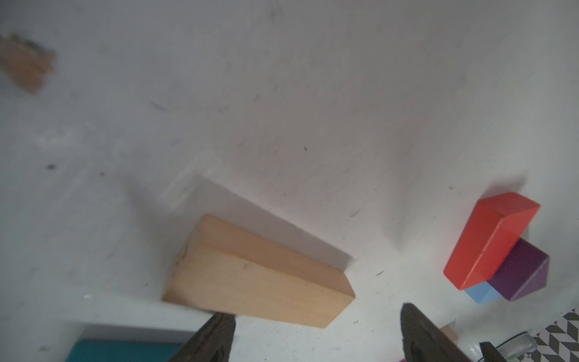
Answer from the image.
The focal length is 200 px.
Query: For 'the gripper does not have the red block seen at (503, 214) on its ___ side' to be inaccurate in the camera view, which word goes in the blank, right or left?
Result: right
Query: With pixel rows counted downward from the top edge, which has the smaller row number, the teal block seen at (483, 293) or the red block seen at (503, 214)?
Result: the red block
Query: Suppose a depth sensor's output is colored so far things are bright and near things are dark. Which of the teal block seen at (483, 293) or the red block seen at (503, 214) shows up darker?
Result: the red block
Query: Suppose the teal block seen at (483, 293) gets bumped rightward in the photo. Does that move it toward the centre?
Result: no
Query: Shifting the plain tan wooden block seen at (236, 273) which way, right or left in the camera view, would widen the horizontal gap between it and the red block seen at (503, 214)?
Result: left
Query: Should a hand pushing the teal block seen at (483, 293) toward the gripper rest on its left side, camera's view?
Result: no
